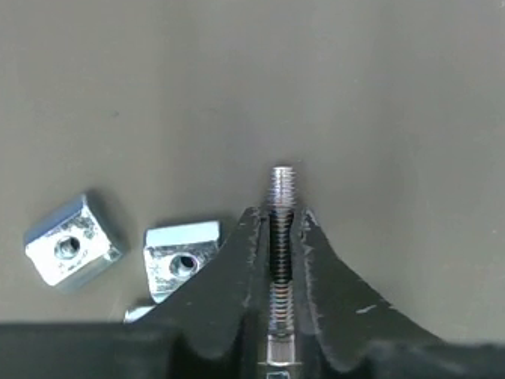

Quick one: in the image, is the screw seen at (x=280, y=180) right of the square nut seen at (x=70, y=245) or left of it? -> Right
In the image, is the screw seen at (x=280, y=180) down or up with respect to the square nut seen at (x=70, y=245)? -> Up
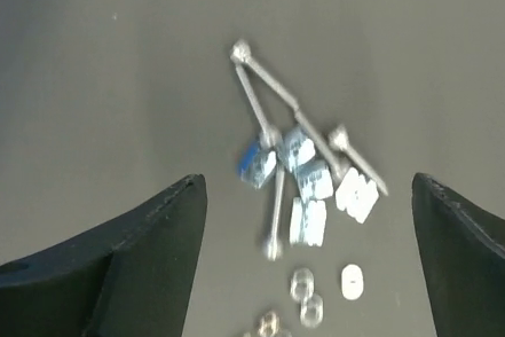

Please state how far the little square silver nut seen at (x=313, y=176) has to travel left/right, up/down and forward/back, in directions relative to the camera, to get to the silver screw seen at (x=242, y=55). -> Left: 4.0 cm, up: 6.8 cm, back: 0.4 cm
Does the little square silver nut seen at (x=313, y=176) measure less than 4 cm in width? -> Yes
